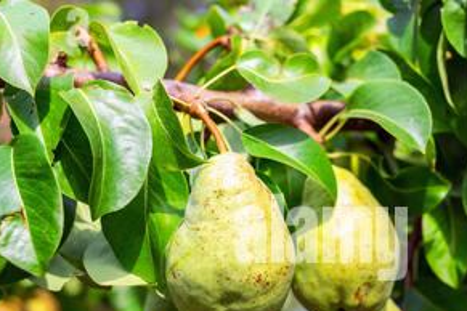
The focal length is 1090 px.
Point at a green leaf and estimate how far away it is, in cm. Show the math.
Pixel: (113, 143)
Edge pixels: (100, 80), (122, 207)
Size in the image = √((122 - 100)² + (207 - 80)²) = 129 px
Actual size ≈ 6.3 cm
Distance from the camera = focal length · actual size / size in the image = 1090 · 6.3 / 129 = 53.2 cm
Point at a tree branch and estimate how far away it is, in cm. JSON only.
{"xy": [233, 101], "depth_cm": 62.3}
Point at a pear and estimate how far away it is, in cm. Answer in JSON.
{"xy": [230, 252], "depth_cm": 52.8}
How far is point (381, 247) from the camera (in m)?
0.590
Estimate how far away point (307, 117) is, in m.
0.660
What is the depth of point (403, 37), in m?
0.689
